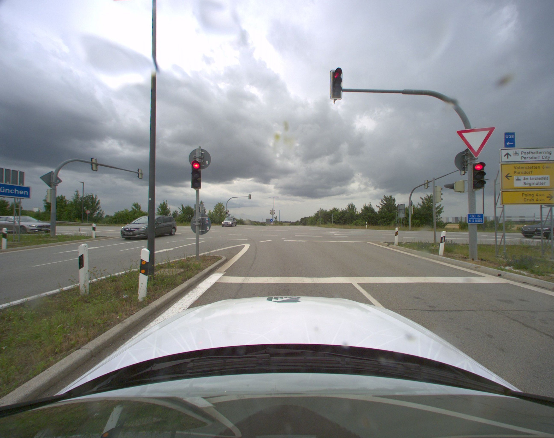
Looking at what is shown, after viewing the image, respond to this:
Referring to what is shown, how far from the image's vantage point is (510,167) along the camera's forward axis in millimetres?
8489

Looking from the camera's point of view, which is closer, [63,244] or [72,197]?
[63,244]

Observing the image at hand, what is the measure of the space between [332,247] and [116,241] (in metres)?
13.2

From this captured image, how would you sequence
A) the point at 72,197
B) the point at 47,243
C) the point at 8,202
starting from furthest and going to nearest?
the point at 8,202
the point at 72,197
the point at 47,243

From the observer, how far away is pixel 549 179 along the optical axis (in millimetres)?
8361

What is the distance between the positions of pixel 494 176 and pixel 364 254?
626 centimetres

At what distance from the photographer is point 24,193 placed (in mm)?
12624

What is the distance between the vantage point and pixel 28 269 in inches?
249

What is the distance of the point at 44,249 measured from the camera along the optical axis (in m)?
10.1

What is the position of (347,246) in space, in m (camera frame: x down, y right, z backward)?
(1.53, 3.59, -11.11)

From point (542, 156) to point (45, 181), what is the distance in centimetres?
2653

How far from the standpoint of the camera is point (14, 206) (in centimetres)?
4114

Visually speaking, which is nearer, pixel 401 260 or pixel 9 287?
pixel 9 287

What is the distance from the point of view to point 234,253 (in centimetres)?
879

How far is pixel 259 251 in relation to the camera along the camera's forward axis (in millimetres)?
9360

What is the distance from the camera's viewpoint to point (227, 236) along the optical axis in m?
16.9

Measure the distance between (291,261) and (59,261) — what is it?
839 centimetres

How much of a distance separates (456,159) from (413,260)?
422 centimetres

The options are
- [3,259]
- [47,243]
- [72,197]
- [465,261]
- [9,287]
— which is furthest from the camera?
[72,197]

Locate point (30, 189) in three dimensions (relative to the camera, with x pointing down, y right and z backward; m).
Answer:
(-1.76, -15.61, -12.91)

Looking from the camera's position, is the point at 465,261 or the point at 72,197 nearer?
the point at 465,261

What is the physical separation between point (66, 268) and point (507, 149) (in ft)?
54.8

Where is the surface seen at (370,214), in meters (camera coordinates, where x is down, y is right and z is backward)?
(-0.75, 18.48, -42.91)
